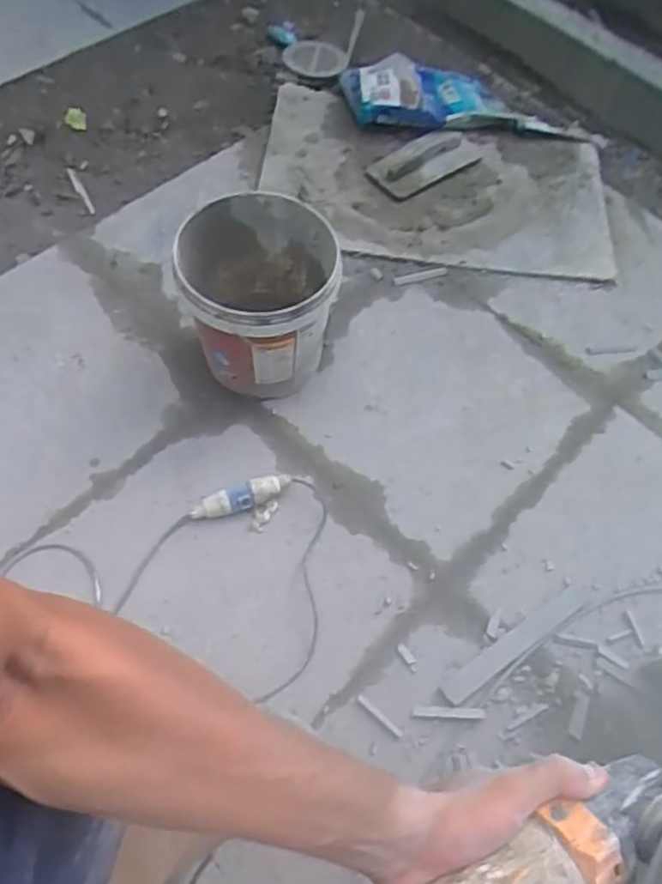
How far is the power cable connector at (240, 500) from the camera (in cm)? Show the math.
Edges: (189, 516), (291, 480)
Physical size ≈ 20.4 cm
Size in the image = √((291 − 189)² + (516 − 480)²) = 108 px
Focal length ≈ 690 px
Distance from the camera = focal length × physical size ÷ size in the image = 690 × 20.4 ÷ 108 = 130.3 cm
